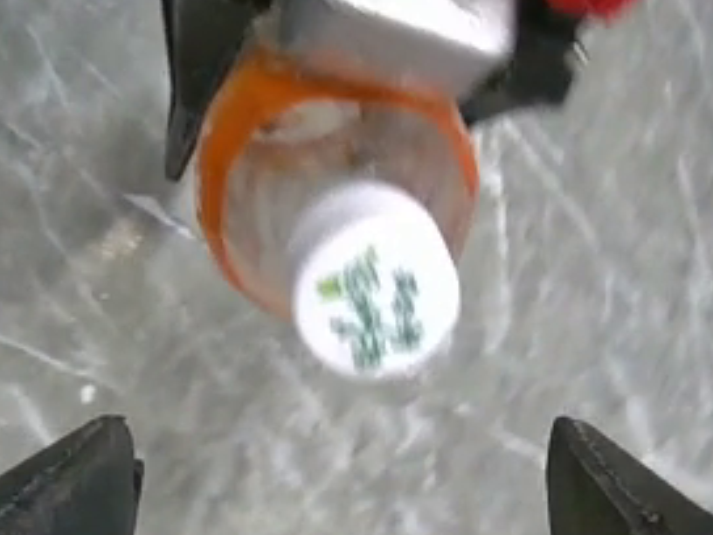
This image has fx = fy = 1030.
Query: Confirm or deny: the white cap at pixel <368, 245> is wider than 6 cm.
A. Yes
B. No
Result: B
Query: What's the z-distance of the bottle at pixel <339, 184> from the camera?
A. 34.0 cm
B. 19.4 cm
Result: B
